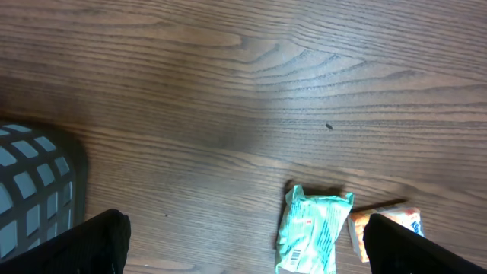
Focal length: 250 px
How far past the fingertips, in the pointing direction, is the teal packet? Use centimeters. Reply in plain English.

13.4 cm in the pointing direction.

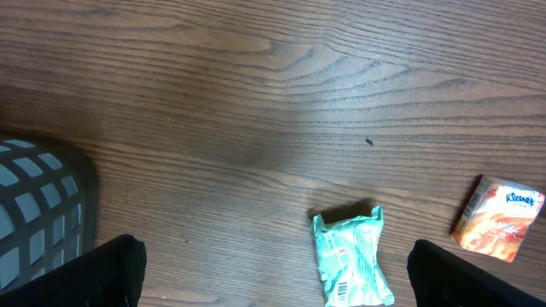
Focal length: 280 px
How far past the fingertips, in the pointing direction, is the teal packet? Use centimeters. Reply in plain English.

12.5 cm in the pointing direction.

